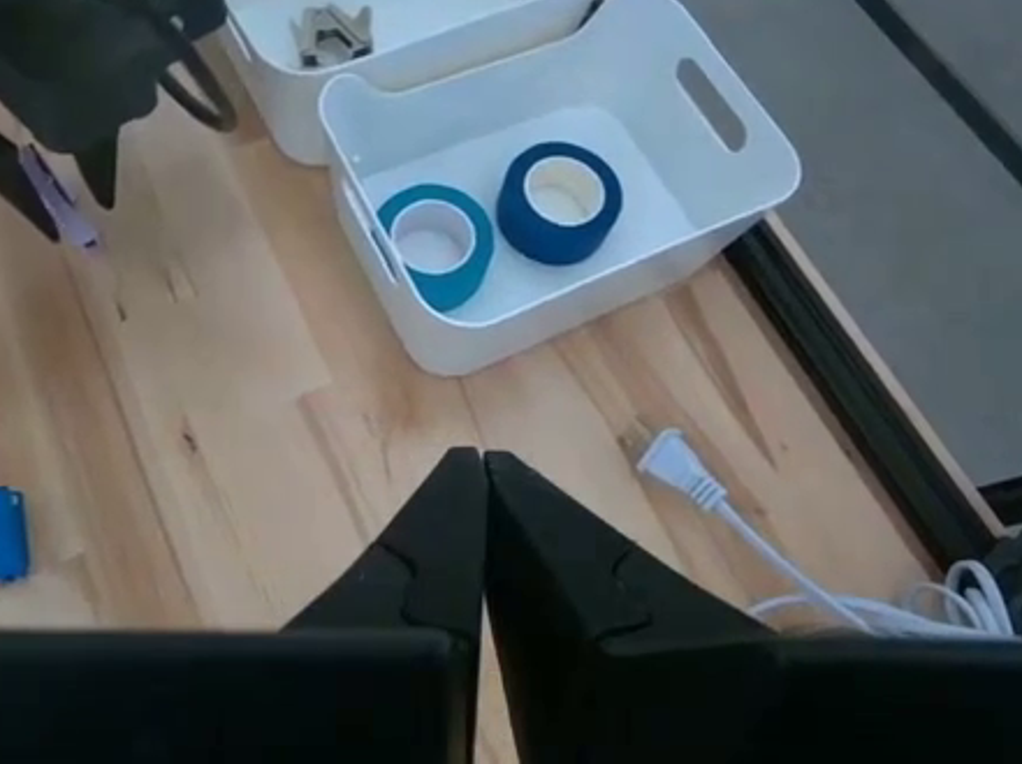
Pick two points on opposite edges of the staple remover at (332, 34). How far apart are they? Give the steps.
Real size ~ 4.1 cm
Edges: (298, 39), (369, 30)
Size in pixels = sqrt((369 - 298)**2 + (39 - 30)**2) = 72 px
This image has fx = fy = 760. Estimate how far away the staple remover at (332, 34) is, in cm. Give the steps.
Distance = focal length * real size / size in pixels = 760 * 4.1 / 72 = 43.3 cm
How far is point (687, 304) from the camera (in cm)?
40.3
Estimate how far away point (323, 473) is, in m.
0.351
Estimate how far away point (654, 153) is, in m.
0.423
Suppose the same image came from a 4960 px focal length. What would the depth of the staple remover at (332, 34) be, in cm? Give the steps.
Distance = focal length * real size / size in pixels = 4960 * 4.1 / 72 = 282.4 cm
